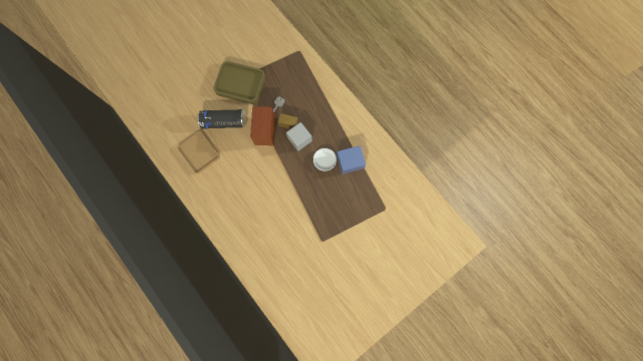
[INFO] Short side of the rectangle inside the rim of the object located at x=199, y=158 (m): 0.08
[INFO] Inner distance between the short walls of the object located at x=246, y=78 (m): 0.12
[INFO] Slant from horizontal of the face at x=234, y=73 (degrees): 0
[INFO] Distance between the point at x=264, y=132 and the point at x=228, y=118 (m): 0.13
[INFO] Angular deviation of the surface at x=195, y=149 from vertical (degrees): 90
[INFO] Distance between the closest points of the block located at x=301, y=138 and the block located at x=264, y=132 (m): 0.04
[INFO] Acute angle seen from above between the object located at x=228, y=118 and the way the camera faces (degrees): 89
